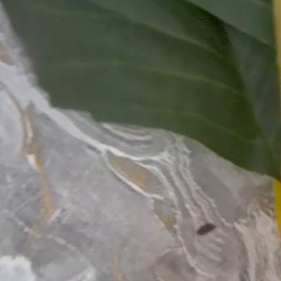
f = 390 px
Please determine how far apart the point at (x=25, y=260) and the point at (x=36, y=211) are. I need it in cm. Digits only.
1.1

Tell me if the point at (x=32, y=175) is beyond 20 cm from the camera. Yes or no?
No

At what distance from the camera does the point at (x=130, y=213) appear (cm)? Digits only.
10.3

Tell me how far into the scene the point at (x=25, y=260) sits, measured from the camera. I need it in cm. Digits only.
10.6

How far away does the point at (x=10, y=81) sit from the point where this was shot (cm)? Digits only.
11.1

